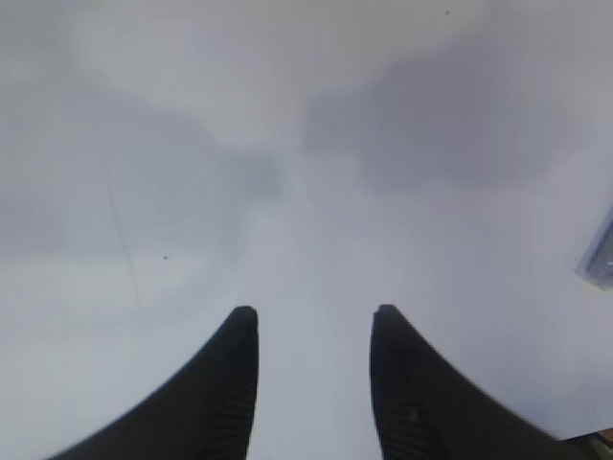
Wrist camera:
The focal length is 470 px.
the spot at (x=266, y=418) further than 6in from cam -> yes
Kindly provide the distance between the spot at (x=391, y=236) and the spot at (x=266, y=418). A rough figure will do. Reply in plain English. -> The actual distance between the spot at (x=391, y=236) and the spot at (x=266, y=418) is close to 10cm.
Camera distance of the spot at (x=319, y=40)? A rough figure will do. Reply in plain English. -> From where the picture was taken, the spot at (x=319, y=40) is about 21cm away.
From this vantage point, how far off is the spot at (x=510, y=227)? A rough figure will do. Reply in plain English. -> Looking through the camera, the spot at (x=510, y=227) is about 23cm away.
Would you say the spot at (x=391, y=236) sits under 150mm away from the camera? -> no
